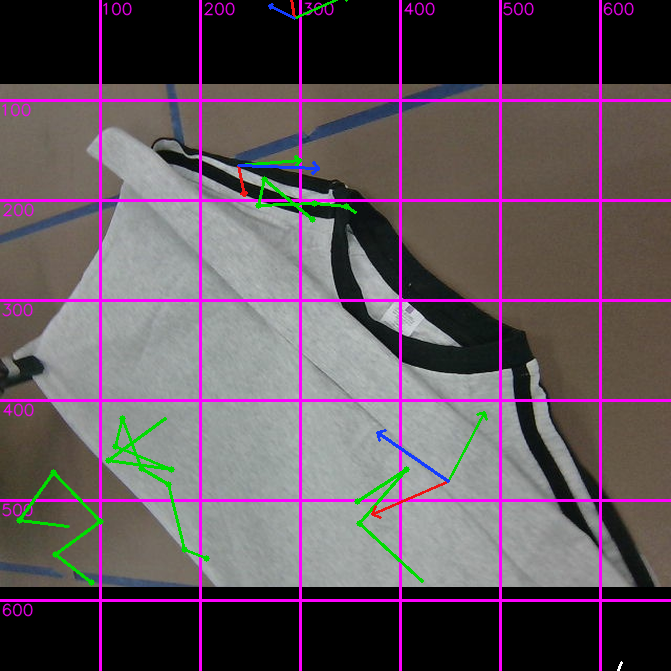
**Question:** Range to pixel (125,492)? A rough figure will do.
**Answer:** 0.49 m

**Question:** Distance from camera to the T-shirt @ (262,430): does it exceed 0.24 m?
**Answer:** yes

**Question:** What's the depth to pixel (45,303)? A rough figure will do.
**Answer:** 0.52 m

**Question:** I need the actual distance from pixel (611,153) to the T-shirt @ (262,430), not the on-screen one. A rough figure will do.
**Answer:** 0.33 m

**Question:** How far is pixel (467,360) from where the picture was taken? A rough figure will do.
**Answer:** 0.35 m

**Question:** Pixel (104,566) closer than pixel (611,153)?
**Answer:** no

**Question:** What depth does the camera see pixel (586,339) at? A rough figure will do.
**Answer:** 0.32 m

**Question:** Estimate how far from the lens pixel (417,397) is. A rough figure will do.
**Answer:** 0.36 m

